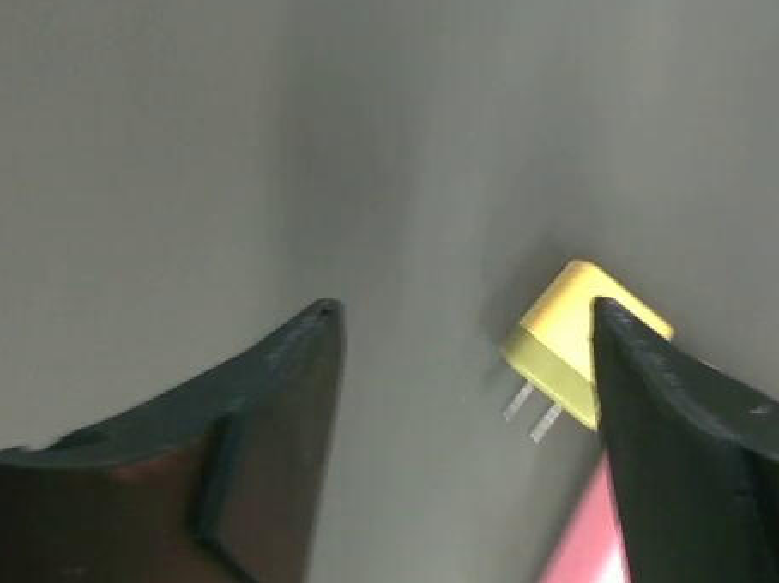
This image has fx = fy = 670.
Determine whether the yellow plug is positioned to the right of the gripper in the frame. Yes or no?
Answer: yes
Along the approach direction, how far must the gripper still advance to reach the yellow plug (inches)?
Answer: 1.4 inches.
